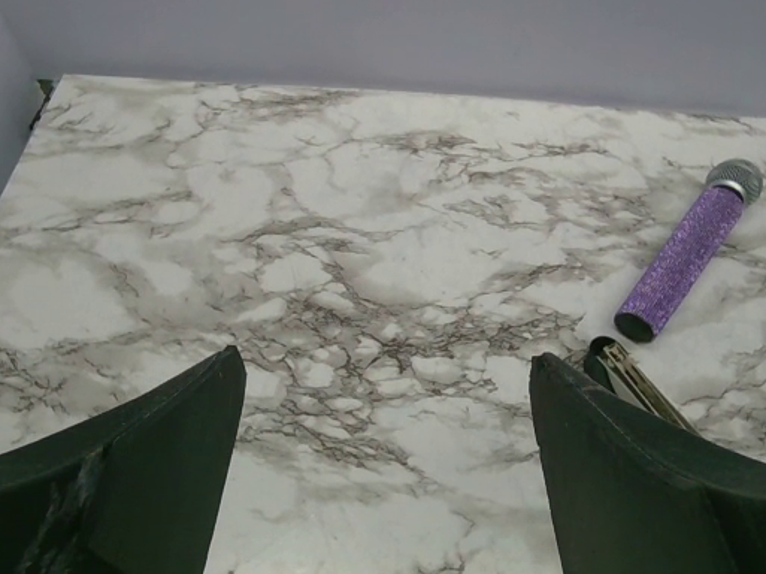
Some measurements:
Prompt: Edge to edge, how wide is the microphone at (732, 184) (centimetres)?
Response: I'd say 3.8 centimetres.

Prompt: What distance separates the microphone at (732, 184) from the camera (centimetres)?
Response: Roughly 54.7 centimetres.

